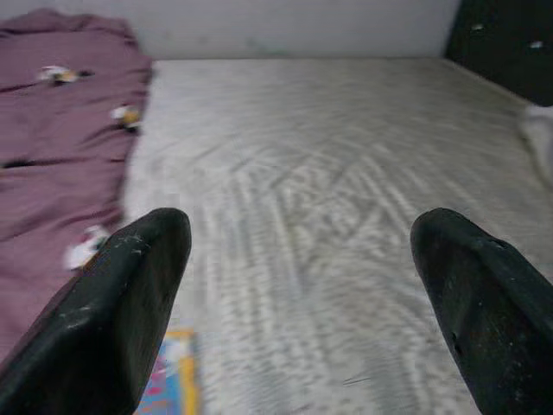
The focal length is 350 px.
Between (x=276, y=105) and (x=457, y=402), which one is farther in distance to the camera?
(x=276, y=105)

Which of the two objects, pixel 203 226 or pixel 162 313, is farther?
pixel 203 226

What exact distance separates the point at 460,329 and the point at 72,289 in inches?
3.15

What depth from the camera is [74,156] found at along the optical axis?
66.4 centimetres

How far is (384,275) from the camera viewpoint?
0.53m

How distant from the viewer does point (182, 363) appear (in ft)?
1.27

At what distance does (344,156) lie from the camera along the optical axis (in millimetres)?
795

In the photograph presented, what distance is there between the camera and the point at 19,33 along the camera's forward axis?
1.01 metres

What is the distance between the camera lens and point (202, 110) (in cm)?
92.4

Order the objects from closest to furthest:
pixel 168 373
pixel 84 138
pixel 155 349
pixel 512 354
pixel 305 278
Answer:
pixel 512 354, pixel 155 349, pixel 168 373, pixel 305 278, pixel 84 138

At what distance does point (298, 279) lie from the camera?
0.51 meters

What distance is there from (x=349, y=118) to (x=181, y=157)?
1.533 feet

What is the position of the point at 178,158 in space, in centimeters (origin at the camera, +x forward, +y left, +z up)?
(73.8, 21.5, 10.9)

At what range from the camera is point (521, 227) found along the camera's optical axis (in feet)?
2.10

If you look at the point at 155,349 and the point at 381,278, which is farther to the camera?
the point at 381,278

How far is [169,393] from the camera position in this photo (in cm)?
36.0

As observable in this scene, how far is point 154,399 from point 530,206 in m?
0.74

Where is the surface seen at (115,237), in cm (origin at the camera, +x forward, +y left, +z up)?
(7.8, 3.7, -0.6)

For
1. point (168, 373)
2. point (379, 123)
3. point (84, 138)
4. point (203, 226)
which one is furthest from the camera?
point (379, 123)

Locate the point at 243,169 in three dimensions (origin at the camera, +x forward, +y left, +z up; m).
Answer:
(0.722, 0.077, 0.083)

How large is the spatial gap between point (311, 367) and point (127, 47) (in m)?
1.07

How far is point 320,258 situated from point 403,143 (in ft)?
1.55

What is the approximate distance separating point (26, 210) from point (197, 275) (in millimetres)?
285
